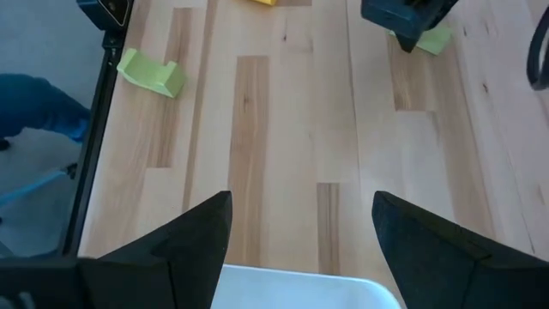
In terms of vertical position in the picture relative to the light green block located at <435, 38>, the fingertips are further down.
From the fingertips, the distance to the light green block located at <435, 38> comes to 32.0 cm.
